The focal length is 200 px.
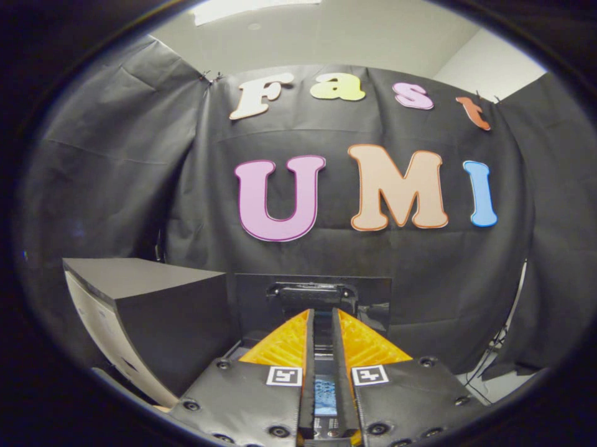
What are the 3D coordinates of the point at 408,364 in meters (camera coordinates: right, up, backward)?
(0.041, -0.065, -0.053)

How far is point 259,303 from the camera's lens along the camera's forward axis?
411mm

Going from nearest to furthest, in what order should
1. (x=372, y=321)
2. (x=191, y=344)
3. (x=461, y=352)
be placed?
(x=191, y=344)
(x=372, y=321)
(x=461, y=352)

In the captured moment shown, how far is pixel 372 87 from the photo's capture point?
62.4cm

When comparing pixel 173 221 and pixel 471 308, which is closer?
pixel 471 308

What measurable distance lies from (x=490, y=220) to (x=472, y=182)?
0.177 m

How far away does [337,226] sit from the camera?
58.1 centimetres

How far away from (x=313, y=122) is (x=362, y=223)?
439 millimetres

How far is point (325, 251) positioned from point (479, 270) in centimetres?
56.4

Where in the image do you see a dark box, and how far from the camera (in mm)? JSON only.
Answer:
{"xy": [171, 317], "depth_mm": 246}

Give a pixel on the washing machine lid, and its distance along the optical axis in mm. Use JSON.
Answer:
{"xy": [312, 298], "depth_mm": 384}

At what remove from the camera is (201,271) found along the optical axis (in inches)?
17.12

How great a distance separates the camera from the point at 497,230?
0.484m

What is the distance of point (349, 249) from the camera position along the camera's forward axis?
574 millimetres

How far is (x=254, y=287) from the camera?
0.416m

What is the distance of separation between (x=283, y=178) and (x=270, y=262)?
1.007 feet

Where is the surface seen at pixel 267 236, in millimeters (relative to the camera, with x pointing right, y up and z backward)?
(-100, -45, -637)

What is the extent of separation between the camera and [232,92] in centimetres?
74.3

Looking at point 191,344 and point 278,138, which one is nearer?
point 191,344
